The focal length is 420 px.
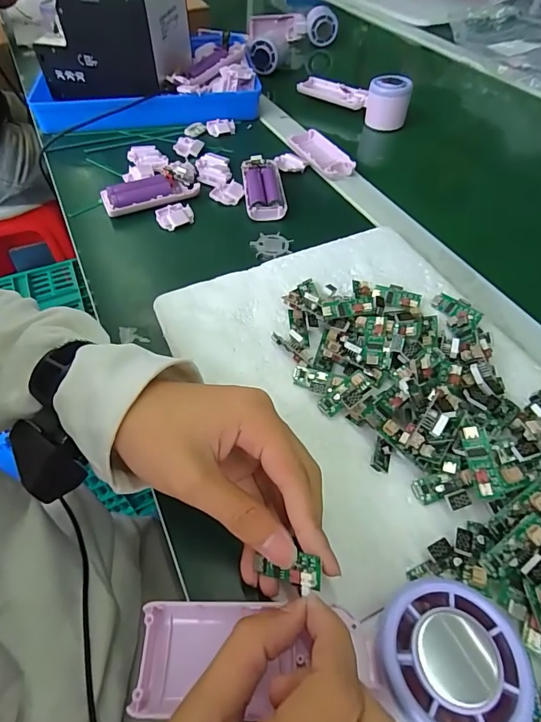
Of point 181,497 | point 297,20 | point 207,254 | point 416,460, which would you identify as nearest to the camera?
point 181,497

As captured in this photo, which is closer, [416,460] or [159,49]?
[416,460]

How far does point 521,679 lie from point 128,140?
24.42 inches

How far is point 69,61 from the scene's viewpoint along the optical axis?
0.518 m

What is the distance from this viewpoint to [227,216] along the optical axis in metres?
0.454

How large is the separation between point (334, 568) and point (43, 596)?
0.219 m

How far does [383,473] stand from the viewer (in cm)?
27.6

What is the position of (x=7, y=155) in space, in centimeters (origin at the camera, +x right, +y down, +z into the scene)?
(-53.8, -42.5, 79.4)

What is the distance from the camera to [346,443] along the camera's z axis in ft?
0.953

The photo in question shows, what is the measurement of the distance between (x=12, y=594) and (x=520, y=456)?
335mm

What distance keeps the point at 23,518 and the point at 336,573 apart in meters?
0.231

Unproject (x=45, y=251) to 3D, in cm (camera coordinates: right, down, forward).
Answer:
(-54.1, -27.0, 95.4)

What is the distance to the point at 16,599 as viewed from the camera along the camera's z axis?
0.950ft

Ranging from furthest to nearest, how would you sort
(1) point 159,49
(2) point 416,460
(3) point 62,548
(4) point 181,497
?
1. (1) point 159,49
2. (3) point 62,548
3. (2) point 416,460
4. (4) point 181,497

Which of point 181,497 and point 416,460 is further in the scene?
point 416,460

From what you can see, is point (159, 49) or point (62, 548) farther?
point (159, 49)

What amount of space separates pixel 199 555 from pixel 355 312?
201 millimetres

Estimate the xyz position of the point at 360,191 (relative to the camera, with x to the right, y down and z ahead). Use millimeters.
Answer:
(104, -206, 486)

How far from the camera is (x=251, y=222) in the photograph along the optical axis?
440 millimetres

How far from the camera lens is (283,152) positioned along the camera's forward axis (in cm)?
51.0

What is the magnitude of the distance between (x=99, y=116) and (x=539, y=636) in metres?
0.658

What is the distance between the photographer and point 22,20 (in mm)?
733

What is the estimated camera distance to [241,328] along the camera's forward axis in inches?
13.56
